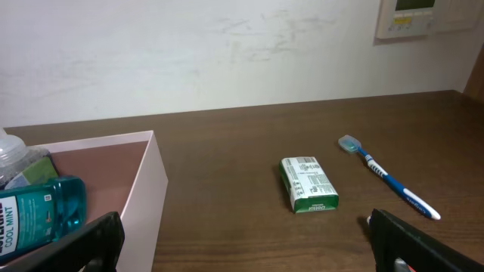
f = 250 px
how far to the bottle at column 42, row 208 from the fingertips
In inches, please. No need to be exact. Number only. 11
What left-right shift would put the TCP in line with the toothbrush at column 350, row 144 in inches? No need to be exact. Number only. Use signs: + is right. +7
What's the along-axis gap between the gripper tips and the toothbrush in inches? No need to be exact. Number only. 12
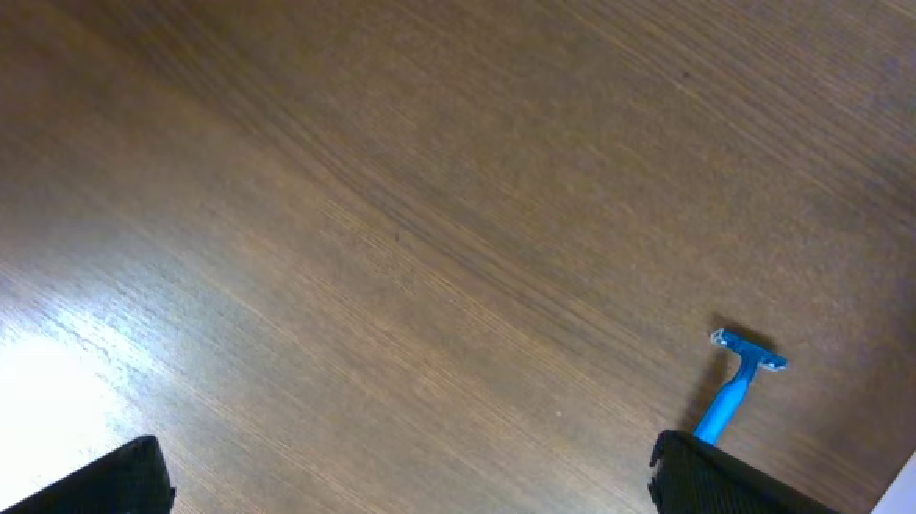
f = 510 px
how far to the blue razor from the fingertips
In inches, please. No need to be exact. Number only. 12
